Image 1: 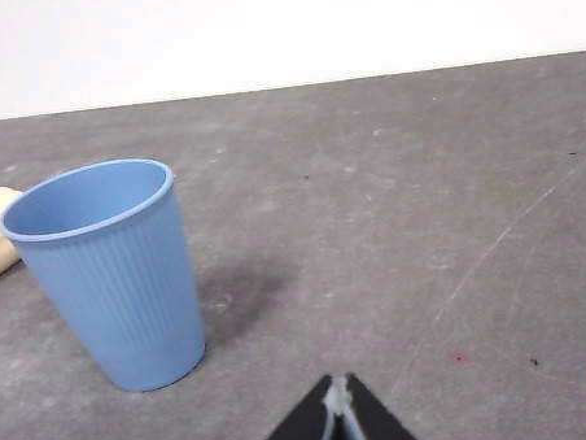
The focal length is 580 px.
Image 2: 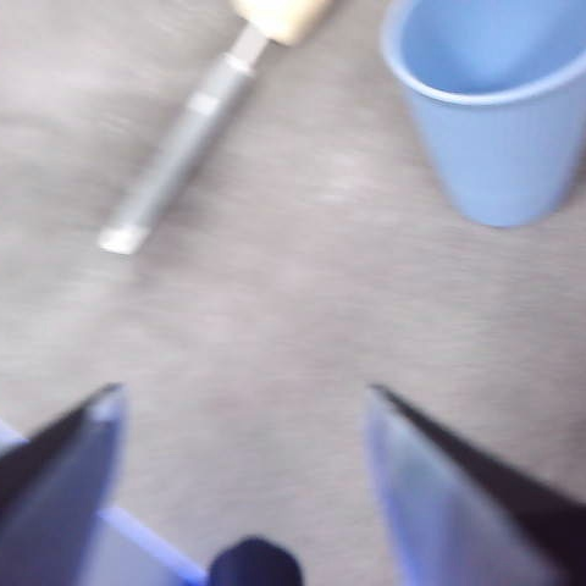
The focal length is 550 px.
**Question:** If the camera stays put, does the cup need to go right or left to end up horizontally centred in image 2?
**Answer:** Left.

